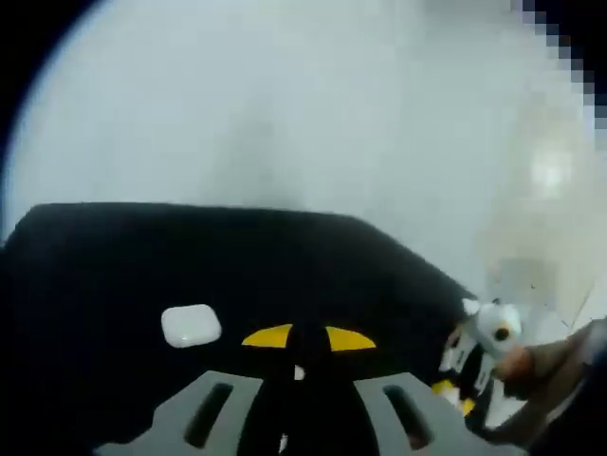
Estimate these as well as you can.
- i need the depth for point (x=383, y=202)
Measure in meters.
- About 0.784 m.
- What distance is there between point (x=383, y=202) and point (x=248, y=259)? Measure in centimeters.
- About 65.2 cm.
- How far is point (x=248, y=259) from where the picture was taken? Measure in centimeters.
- About 29.8 cm.
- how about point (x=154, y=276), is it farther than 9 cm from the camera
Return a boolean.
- True
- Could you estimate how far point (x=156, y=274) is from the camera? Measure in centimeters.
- About 19.5 cm.
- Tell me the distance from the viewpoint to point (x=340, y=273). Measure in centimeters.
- About 35.4 cm.
